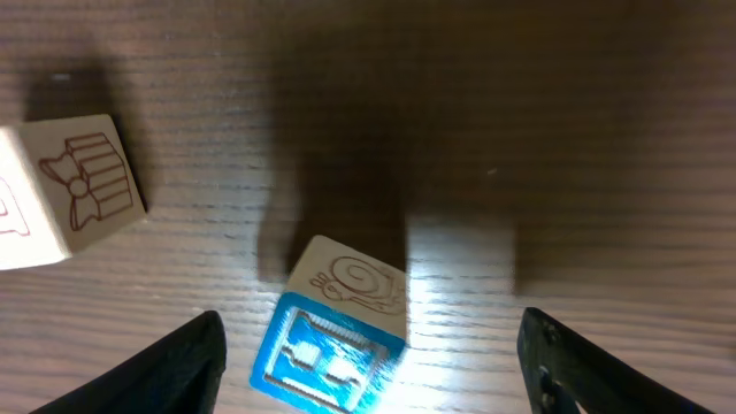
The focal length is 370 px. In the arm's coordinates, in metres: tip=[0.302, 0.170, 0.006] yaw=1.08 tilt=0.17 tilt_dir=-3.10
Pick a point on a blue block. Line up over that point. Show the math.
Blue block: at (326, 363)
Where the gripper would land: (363, 342)
Error right in the picture ≈ -0.007 m
Error up in the picture ≈ 0.003 m
Picture right, in the arm's axes = (cos(yaw), sin(yaw)) = (cos(1.08), sin(1.08)) = (0.471, 0.882)
Picture up, in the arm's axes = (-sin(yaw), cos(yaw)) = (-0.882, 0.471)
Move = error right × picture right + error up × picture up = -0.007 × (0.471, 0.882) + 0.003 × (-0.882, 0.471) = (-0.006, -0.005) m
Goal = tip + move = (0.302, 0.170) + (-0.006, -0.005) = (0.296, 0.165) m
Length of the move = √((-0.006)² + (-0.005)²) = 0.008 m
Lined up before the move (within 0.02 m)? 0.008 < 0.02, so yes
